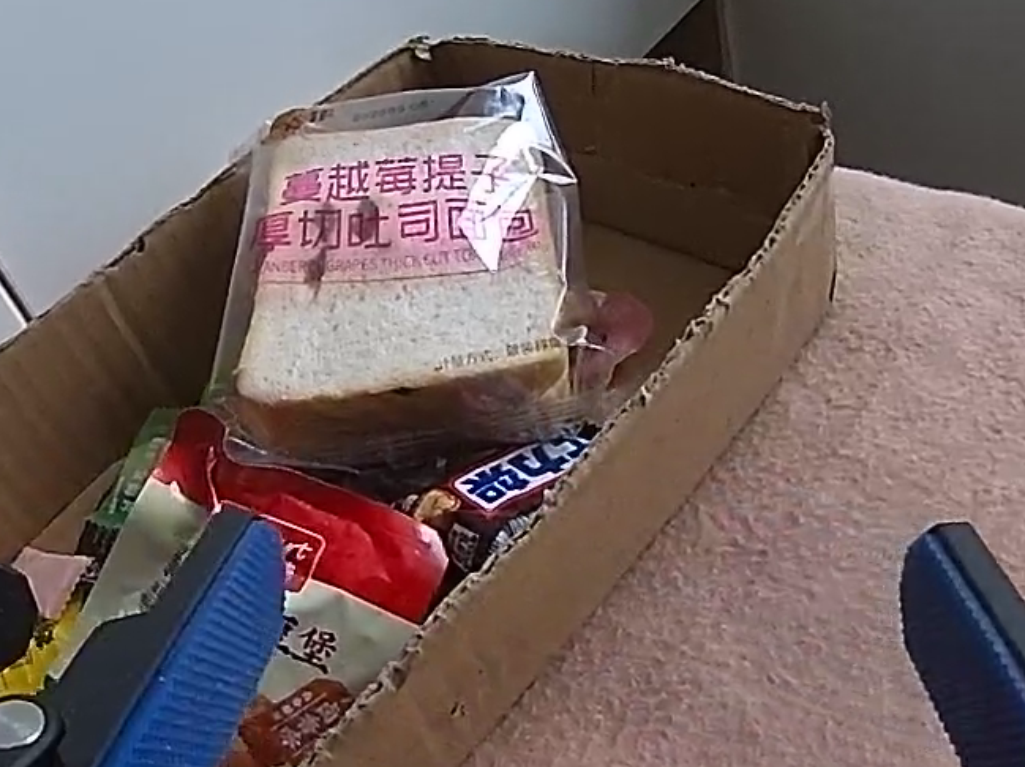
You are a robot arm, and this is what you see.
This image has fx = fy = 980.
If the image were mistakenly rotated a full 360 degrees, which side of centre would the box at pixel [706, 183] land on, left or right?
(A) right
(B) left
A
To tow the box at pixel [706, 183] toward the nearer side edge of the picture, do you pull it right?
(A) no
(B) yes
B
